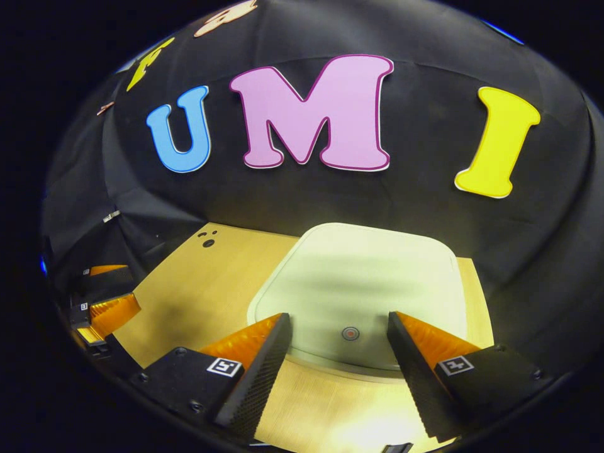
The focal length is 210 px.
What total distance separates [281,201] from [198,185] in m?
0.33

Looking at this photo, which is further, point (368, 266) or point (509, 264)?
point (509, 264)

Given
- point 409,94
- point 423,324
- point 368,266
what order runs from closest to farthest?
point 423,324
point 368,266
point 409,94

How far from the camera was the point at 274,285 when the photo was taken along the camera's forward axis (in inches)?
8.08

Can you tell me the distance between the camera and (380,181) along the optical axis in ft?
1.36

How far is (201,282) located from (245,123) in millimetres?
548

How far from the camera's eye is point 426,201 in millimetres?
401

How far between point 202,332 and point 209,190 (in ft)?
1.67

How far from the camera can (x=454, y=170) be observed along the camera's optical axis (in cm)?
31.6

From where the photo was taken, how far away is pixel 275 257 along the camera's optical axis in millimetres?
658

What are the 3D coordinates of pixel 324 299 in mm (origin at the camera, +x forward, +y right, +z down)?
(179, 19, 78)

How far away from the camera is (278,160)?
461mm

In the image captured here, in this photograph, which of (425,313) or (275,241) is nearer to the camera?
(425,313)

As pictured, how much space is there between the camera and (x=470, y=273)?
436 mm

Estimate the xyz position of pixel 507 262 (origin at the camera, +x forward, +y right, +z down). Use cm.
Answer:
(38.6, 66.5, 13.4)

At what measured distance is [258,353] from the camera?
87 mm

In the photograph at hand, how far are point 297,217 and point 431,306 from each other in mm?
507

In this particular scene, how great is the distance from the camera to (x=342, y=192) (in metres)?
0.48

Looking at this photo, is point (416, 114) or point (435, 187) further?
point (435, 187)

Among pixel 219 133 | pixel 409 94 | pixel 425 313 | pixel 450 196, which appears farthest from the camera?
pixel 219 133

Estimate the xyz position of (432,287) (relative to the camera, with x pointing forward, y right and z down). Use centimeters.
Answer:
(16.4, 13.0, 7.1)

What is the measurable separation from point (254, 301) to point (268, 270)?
42.5cm

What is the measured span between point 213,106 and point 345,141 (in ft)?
1.20
